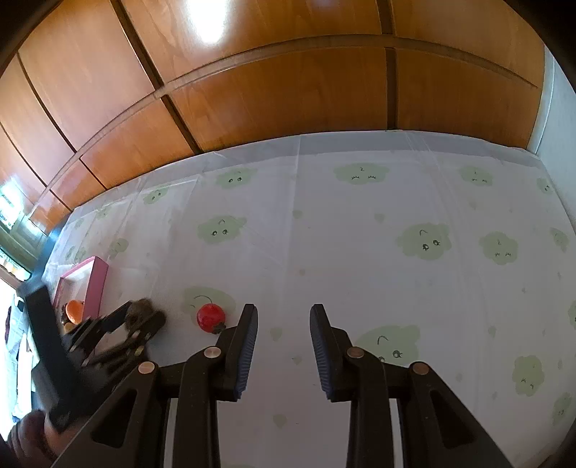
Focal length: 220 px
Input: depth from camera for the spot at pixel (202,250)
In cm, please.
Output: It's roughly 25.5 cm from the lens.
Input: How far apart, point to point, are the spot at pixel (202,250) and the spot at pixel (315,365)? In cm, please.
Output: It's about 18.1 cm.
Input: Under 10 cm from the camera, the spot at pixel (272,345)? (yes/no)
Output: no
Input: Calculate the distance from the spot at pixel (290,311) to the spot at pixel (342,288). In cm, please.
Output: Approximately 5.2 cm.
Input: What's the camera depth reading for the spot at pixel (290,311)? In cm, please.
Output: The depth is 19.3 cm.
